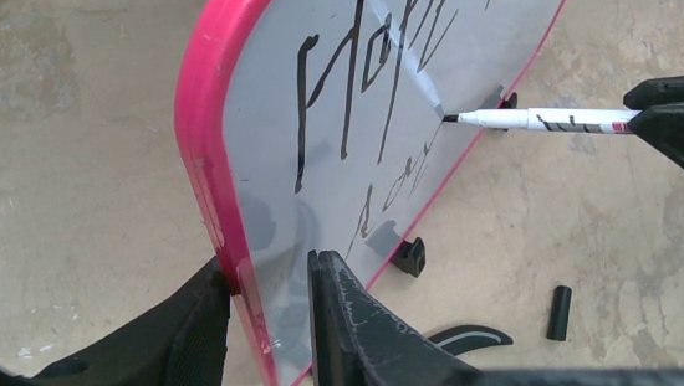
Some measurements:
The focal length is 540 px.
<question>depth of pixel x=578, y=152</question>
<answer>46.5 cm</answer>
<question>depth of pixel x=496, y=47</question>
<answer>26.0 cm</answer>
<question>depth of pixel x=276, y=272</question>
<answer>14.4 cm</answer>
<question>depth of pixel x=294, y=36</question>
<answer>8.4 cm</answer>
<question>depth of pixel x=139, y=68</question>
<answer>34.3 cm</answer>
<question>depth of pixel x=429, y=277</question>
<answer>37.9 cm</answer>
